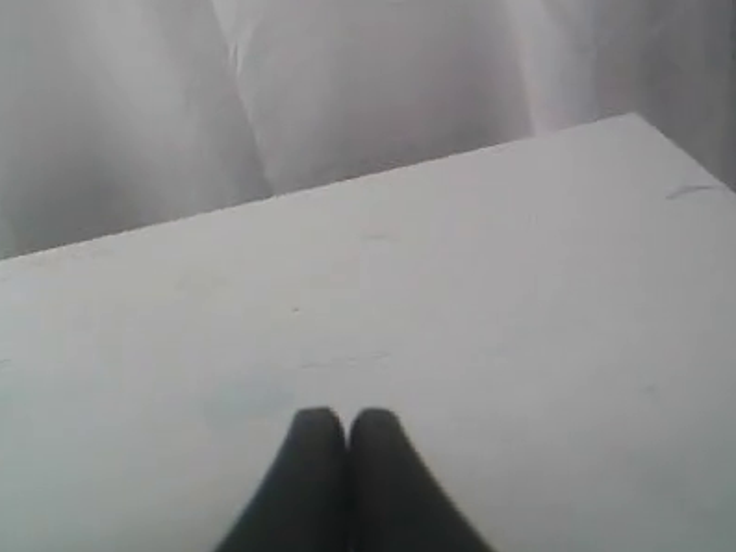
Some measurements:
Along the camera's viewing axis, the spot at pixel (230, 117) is 79.1 cm out.
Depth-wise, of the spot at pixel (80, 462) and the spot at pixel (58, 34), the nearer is the spot at pixel (80, 462).
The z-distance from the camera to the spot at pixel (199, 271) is 64.7 cm.
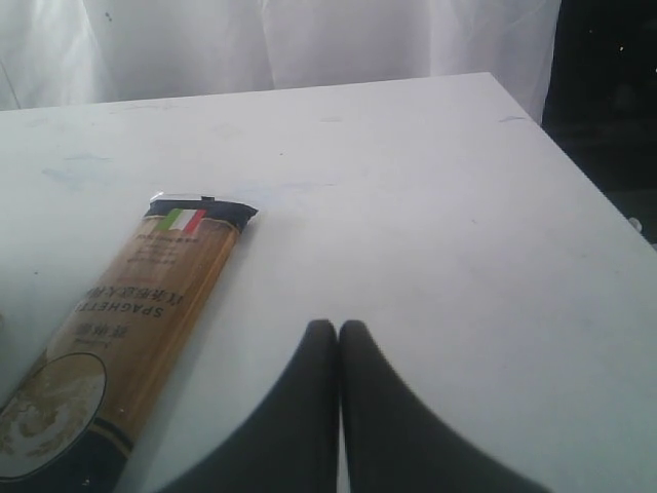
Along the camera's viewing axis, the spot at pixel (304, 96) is 70.9 cm out.
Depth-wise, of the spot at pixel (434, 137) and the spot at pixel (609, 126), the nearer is the spot at pixel (434, 137).
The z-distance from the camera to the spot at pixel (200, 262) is 38.5 cm.
